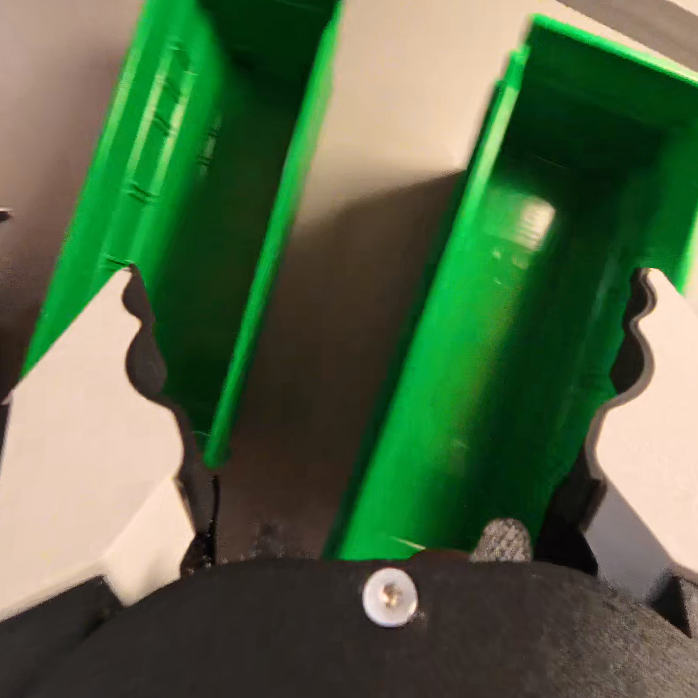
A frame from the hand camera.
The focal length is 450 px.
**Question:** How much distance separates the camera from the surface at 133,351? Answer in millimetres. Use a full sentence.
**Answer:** Measured from the camera, the surface at 133,351 is 95 mm away.

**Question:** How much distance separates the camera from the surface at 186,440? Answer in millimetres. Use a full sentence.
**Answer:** Measured from the camera, the surface at 186,440 is 78 mm away.

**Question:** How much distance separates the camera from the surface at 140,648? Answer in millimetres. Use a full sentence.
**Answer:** Measured from the camera, the surface at 140,648 is 53 mm away.

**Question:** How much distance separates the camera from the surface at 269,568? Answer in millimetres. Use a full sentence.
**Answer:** Measured from the camera, the surface at 269,568 is 58 mm away.

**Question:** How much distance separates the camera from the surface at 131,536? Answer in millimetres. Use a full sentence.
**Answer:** Measured from the camera, the surface at 131,536 is 67 mm away.

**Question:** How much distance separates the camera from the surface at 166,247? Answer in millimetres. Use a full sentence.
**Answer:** Measured from the camera, the surface at 166,247 is 325 mm away.

